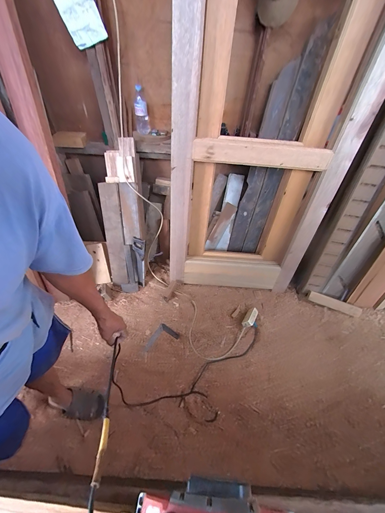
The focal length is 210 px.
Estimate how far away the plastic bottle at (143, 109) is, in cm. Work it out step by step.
Edge pixels: (137, 84), (144, 135)
Actual span ≈ 29.8 cm
Span in the image = √((144 - 137)² + (135 - 84)²) = 51 px
Depth = focal length · actual span / span in the image = 210 · 29.8 / 51 = 122.7 cm
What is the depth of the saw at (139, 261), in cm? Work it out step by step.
Edge pixels: (139, 238), (139, 284)
Actual span ≈ 30.7 cm
Span in the image = 284 - 238 = 46 px
Depth = focal length · actual span / span in the image = 210 · 30.7 / 46 = 140.2 cm
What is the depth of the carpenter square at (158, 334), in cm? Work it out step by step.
Edge pixels: (144, 349), (179, 335)
Actual span ≈ 22.3 cm
Span in the image = √((179 - 144)² + (349 - 335)²) = 38 px
Depth = focal length · actual span / span in the image = 210 · 22.3 / 38 = 123.2 cm
